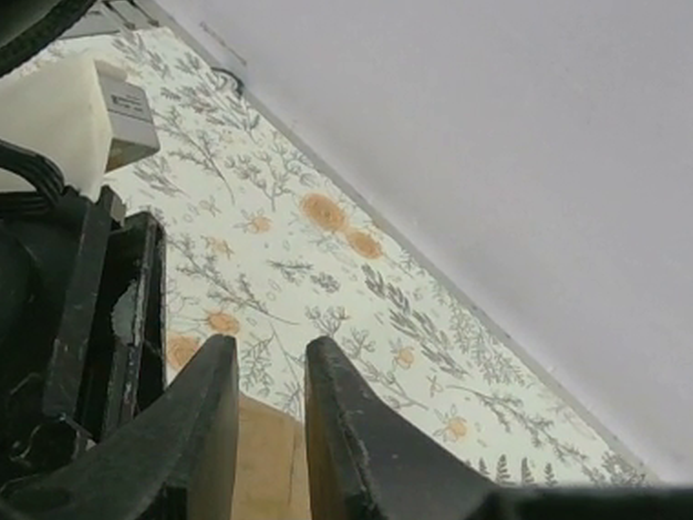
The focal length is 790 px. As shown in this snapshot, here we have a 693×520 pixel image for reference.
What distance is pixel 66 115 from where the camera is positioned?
0.750ft

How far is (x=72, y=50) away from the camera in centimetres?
60.5

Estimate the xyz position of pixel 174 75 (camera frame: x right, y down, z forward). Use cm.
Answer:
(-14.5, -15.4, 65.0)

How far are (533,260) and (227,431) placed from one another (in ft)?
1.725

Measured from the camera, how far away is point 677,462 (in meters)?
0.600

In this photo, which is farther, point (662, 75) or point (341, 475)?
point (662, 75)

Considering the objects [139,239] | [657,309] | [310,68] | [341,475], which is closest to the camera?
[341,475]

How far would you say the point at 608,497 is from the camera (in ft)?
0.112

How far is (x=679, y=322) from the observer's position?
56.8cm

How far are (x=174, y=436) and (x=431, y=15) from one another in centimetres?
55.0

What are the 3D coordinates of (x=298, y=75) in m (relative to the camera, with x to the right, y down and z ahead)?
(-0.043, -0.159, 0.682)

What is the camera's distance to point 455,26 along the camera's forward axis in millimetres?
589

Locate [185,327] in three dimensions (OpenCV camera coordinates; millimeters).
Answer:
(-97, 40, 467)

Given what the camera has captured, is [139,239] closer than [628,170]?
Yes

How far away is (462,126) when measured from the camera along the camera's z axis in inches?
24.11

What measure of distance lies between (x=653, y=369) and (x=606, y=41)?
23.5 centimetres

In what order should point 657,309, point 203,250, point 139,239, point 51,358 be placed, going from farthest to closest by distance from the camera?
point 657,309
point 203,250
point 139,239
point 51,358

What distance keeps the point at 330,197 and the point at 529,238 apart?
0.156m

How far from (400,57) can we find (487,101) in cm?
8.0

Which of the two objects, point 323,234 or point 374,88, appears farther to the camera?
point 374,88

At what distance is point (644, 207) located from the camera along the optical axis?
55.6 centimetres

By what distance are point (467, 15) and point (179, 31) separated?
287 mm

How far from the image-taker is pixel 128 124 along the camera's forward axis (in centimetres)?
25.0
